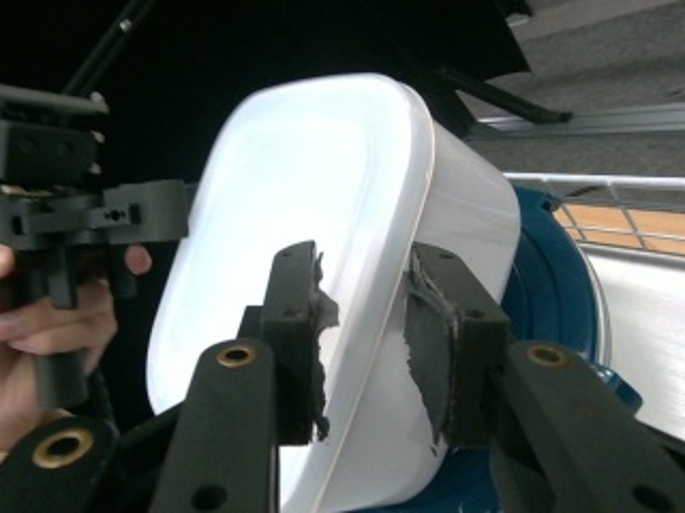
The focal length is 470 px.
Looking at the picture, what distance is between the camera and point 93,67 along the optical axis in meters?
0.989

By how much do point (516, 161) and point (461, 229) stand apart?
149.2 cm

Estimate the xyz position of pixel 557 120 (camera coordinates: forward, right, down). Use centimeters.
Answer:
(144.1, 65.6, -41.5)

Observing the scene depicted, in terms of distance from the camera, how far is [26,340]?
23.0 centimetres

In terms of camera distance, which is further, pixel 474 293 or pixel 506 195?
pixel 506 195

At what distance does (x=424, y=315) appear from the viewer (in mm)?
90

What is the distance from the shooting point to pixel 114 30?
999 millimetres

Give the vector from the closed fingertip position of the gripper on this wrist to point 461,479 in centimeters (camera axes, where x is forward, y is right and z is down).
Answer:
(3.9, 3.4, 6.6)

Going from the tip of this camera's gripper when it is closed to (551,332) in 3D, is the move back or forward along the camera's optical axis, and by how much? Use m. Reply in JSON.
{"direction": "forward", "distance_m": 0.041}

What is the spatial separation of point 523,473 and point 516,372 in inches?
0.56

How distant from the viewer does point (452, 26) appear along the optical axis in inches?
61.60

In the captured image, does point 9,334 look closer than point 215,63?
Yes

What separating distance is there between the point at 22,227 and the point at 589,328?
226 mm

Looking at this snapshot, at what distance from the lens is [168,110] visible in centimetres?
113.6

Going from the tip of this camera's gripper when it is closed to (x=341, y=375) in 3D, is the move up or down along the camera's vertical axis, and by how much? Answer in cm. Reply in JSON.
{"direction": "down", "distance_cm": 2.5}

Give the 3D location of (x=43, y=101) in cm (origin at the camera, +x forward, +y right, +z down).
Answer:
(23.3, -15.4, -8.0)

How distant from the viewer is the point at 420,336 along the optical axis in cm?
9.3

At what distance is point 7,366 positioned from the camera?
246mm

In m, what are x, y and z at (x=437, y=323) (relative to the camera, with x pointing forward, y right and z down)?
(0.083, 0.017, 0.012)

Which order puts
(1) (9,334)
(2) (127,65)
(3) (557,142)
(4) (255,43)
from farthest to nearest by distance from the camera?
(3) (557,142)
(4) (255,43)
(2) (127,65)
(1) (9,334)

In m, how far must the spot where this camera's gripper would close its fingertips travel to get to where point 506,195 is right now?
0.070

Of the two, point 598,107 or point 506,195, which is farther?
point 598,107

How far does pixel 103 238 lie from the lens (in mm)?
194

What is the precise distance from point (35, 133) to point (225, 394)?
0.239m

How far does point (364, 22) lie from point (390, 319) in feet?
4.922

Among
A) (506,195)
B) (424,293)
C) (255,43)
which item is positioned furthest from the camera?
(255,43)

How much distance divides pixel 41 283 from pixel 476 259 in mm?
217
